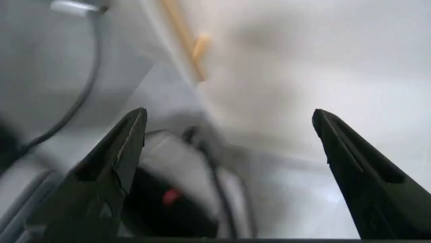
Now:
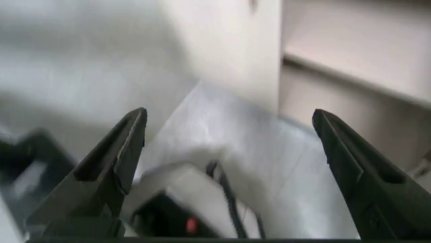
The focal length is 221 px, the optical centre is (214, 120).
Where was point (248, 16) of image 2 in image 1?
out of view
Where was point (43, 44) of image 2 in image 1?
out of view
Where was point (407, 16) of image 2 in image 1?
out of view
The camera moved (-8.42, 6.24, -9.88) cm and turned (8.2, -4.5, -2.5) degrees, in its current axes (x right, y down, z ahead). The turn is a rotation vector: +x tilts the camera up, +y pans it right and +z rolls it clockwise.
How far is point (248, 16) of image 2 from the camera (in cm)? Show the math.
In image 1: out of view, so can't triangulate
Estimated depth ≈ 45.0 cm
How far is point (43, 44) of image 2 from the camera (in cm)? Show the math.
In image 1: out of view, so can't triangulate
Estimated depth ≈ 51.9 cm
